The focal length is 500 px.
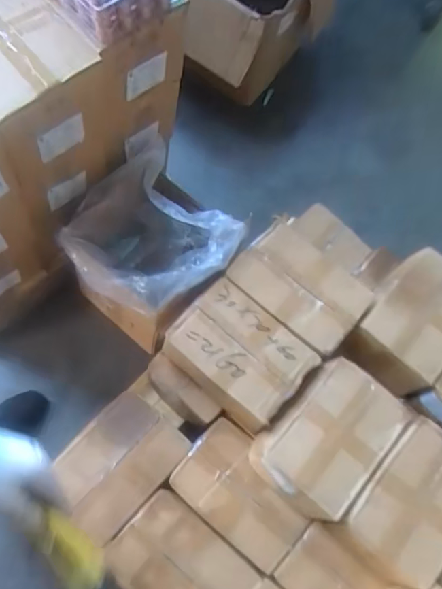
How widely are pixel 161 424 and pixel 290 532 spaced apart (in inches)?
13.58

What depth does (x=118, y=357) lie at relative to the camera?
129.6cm

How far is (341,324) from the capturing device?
1.060 metres

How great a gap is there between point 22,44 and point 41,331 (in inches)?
26.83

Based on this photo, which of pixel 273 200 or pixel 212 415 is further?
pixel 273 200

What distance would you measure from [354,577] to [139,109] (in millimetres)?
1075

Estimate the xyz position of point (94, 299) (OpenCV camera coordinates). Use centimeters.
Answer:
(-33.0, 1.6, 126.9)

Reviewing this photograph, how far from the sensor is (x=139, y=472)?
1004 mm

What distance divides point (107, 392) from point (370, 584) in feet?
2.467

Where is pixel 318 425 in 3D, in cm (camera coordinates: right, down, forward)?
(19.2, 26.3, 98.2)

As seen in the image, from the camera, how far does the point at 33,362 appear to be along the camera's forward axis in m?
1.281

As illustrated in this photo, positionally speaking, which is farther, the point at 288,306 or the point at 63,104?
the point at 288,306

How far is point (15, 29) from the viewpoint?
89.1cm

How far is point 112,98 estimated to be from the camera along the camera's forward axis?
102.4cm

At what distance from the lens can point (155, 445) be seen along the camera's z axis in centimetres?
102.7

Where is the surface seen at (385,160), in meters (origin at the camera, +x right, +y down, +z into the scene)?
(0.555, -0.446, 1.800)

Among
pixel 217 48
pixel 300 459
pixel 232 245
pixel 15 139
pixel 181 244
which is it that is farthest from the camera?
pixel 217 48

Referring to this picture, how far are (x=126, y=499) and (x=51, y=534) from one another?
0.525 m

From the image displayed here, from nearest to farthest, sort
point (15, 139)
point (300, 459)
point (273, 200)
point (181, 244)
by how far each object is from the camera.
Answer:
point (15, 139) < point (300, 459) < point (181, 244) < point (273, 200)

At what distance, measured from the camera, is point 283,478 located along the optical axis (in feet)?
3.092

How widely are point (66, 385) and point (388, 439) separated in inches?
31.39

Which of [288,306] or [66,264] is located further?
[66,264]

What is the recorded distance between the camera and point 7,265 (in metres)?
1.107
